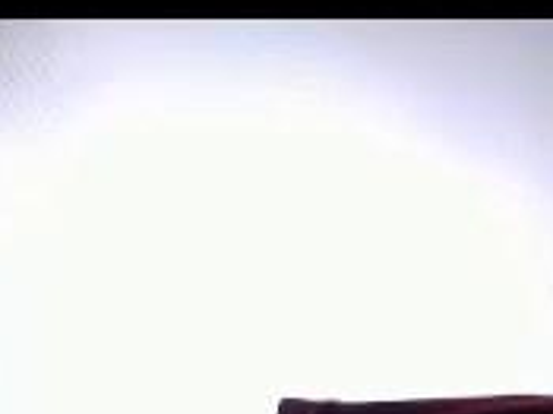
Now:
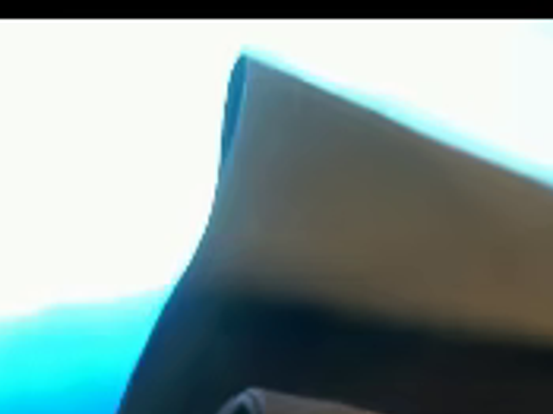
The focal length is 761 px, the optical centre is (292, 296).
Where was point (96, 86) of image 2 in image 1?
[243, 266]
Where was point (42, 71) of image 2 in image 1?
[205, 260]
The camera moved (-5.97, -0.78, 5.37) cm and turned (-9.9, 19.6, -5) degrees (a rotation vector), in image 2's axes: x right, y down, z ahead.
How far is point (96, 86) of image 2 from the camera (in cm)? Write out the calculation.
In image 1: (243, 266)
Lens distortion: small
With the camera's turn undone = (243, 266) rotated by (9.9, -19.6, 5) degrees = (-31, 105)
Shift in x = -31 - 96 = -127 px
Pixels from centre = -31 - 292 = -323 px
Depth = (focal length * move right - pixels from centre * move ahead) / shift = (761 * (-5.97) - (-323) * 5.37) / (-127) = (-4543.17 - (-1734.51)) / (-127) = -2808.66 / (-127) = 22.1 cm
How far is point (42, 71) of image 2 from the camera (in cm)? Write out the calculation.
In image 1: (205, 260)
Lens distortion: small
With the camera's turn undone = (205, 260) rotated by (9.9, -19.6, 5) degrees = (-77, 92)
Shift in x = -77 - 42 = -119 px
Pixels from centre = -77 - 292 = -369 px
Depth = (focal length * move right - pixels from centre * move ahead) / shift = (761 * (-5.97) - (-369) * 5.37) / (-119) = (-4543.17 - (-1981.53)) / (-119) = -2561.64 / (-119) = 21.5 cm
